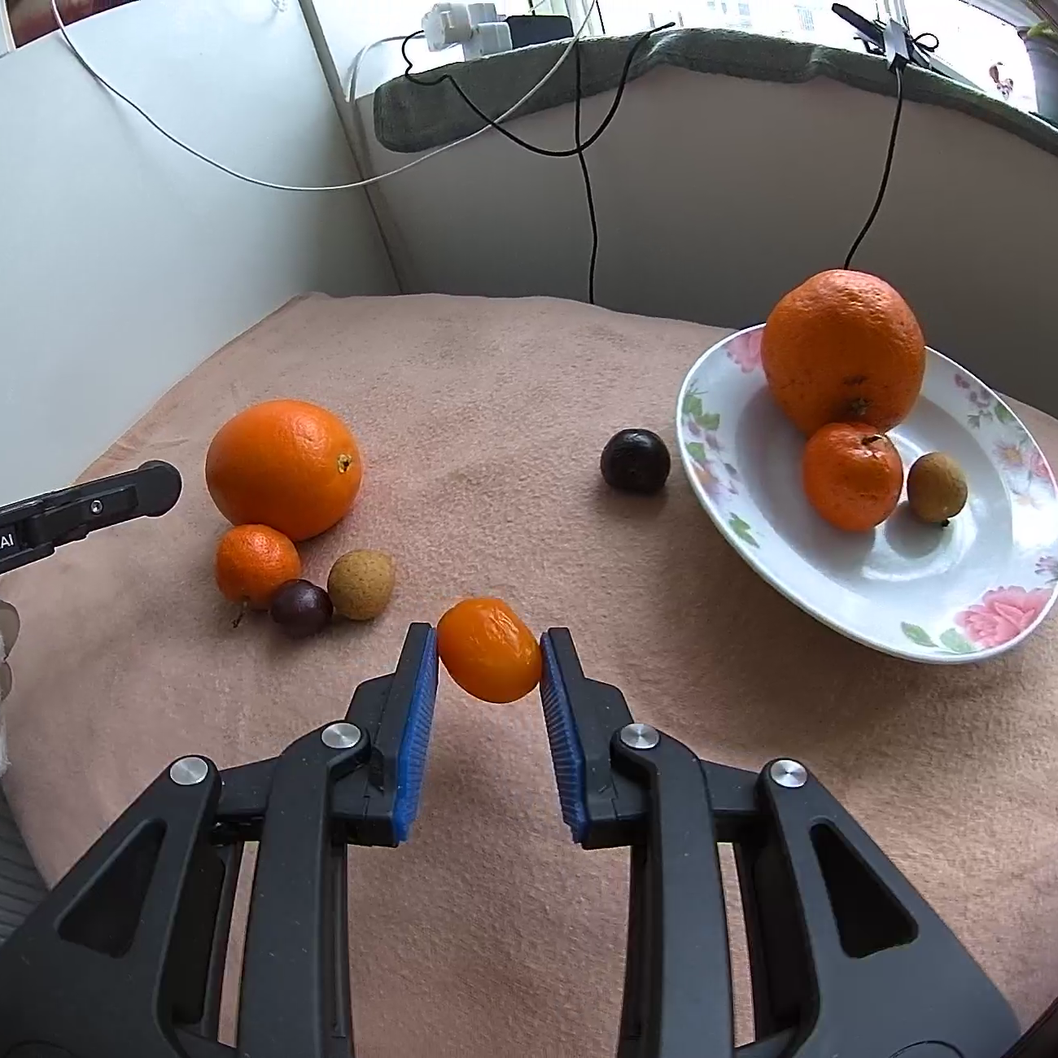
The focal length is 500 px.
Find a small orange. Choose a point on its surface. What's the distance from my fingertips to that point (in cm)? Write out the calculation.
Where the fingertips would meet: at (486, 652), depth ≈ 12.9 cm
Small orange: at (490, 652), depth ≈ 11.2 cm
Forward = object depth - fingertip depth = 11.2 - 12.9 = -1.7 cm
Right of the fingertips ≈ 0.1 cm
Down from the fingertips ≈ -0.5 cm
Distance = √(forward² + right² + down²) = √((-1.7)² + 0.1² + (-0.5)²) = 1.8 cm
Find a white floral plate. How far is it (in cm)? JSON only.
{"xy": [911, 589], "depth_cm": 12.5}
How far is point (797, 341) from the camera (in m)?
0.151
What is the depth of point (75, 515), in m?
0.138
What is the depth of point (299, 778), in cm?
6.7
